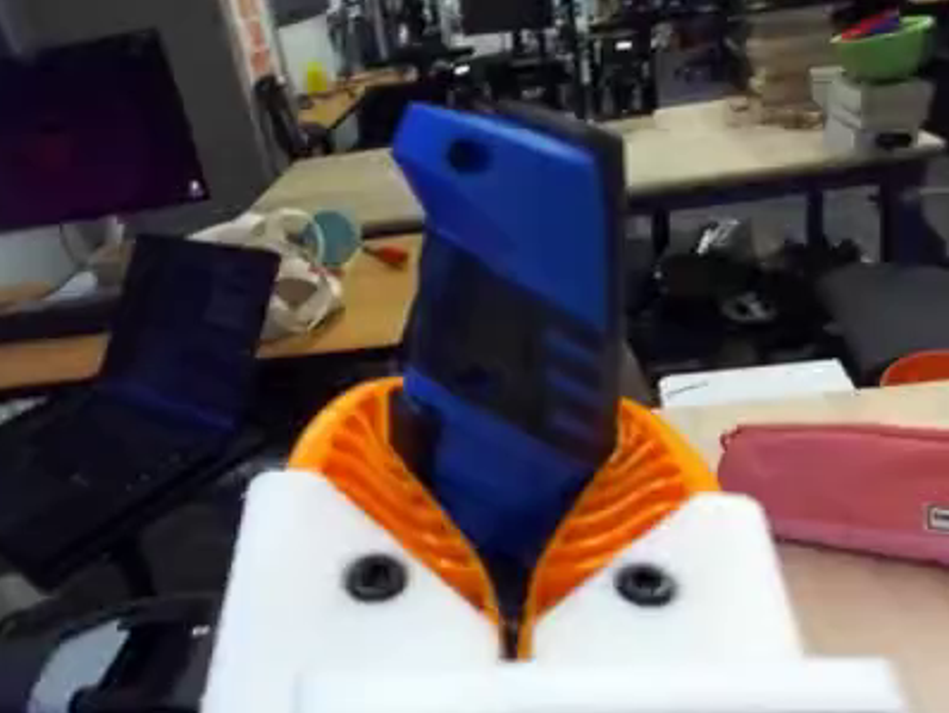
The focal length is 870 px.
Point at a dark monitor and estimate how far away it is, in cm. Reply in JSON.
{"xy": [51, 134], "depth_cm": 164.7}
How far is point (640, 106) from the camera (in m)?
3.180
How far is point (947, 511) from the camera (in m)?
0.648
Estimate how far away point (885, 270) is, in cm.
195.2
